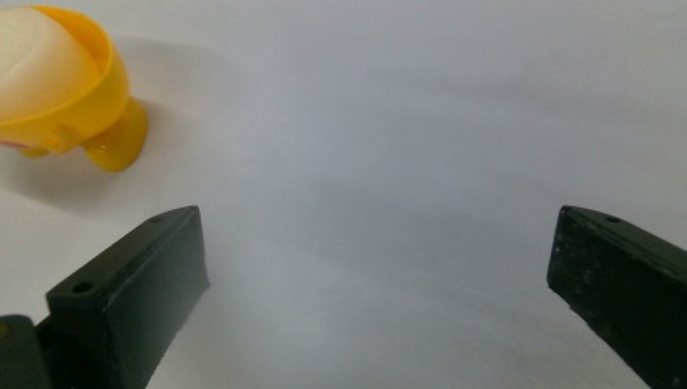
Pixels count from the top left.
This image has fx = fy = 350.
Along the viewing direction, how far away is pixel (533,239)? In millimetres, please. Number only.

152

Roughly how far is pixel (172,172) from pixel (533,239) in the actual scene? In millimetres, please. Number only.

187

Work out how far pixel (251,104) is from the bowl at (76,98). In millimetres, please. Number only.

84

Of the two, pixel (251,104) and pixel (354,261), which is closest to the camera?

pixel (354,261)

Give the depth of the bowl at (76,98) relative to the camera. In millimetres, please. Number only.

157

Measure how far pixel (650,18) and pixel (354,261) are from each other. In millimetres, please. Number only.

203

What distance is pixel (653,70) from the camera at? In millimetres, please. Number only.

175

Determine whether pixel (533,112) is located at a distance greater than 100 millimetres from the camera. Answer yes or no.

Yes.

